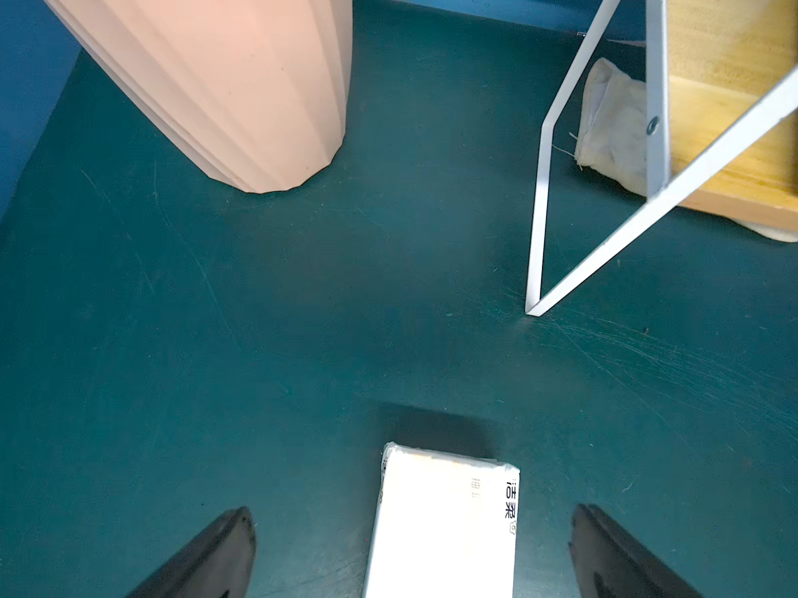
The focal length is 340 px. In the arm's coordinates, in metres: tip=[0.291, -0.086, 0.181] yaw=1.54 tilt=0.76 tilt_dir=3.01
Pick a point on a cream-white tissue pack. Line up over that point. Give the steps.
Cream-white tissue pack: at (444, 529)
Where the gripper would land: (395, 455)
Gap right in the image ≈ 0.030 m
Gap up in the image ≈ -0.040 m
Image right, in the arm's axes = (cos(yaw), sin(yaw)) = (cos(1.54), sin(1.54)) = (0.031, 1.000)
Image up, in the arm's axes = (-sin(yaw), cos(yaw)) = (-1.000, 0.031)
Move = gap right × image right + gap up × image up = 0.030 × (0.031, 1.000) + (-0.040) × (-1.000, 0.031) = (0.041, 0.029) m
Goal = tip + move = (0.291, -0.086) + (0.041, 0.029) = (0.332, -0.057) m
Distance to move = √(0.041² + 0.029²) = 0.050 m
Lined up already (within 0.02 m)? 0.050 ≥ 0.02, so no
